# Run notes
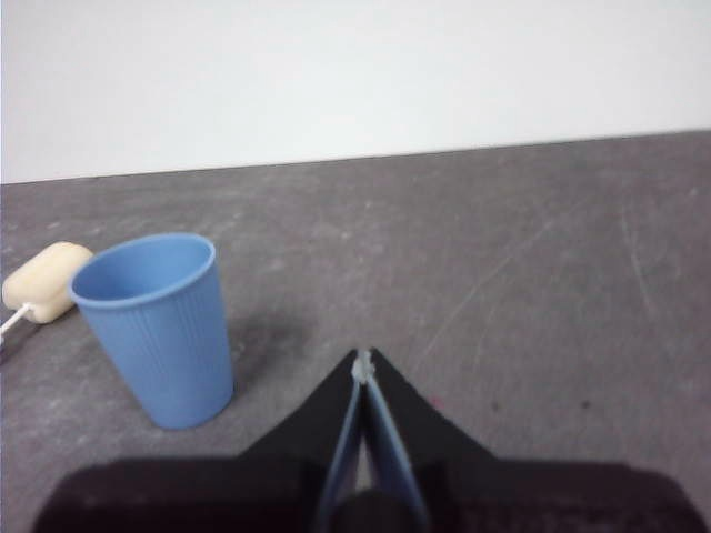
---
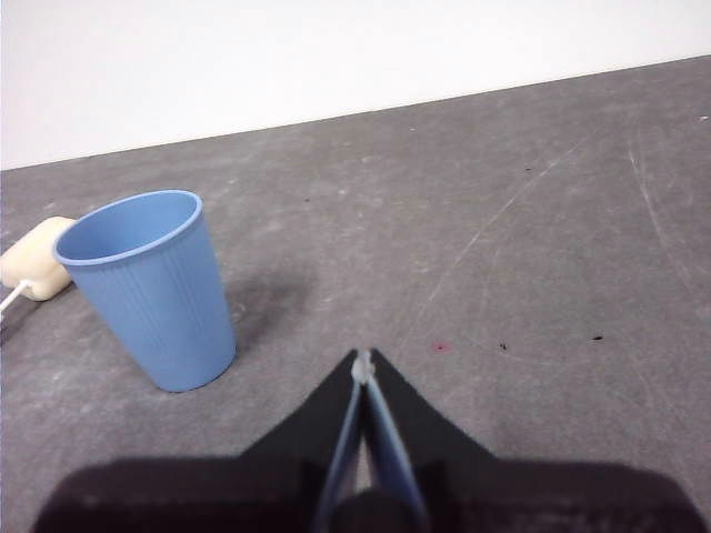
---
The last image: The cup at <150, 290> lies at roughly 25.3cm from the camera.
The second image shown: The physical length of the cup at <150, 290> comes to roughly 12.0cm.
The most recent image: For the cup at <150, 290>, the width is 6.9cm.
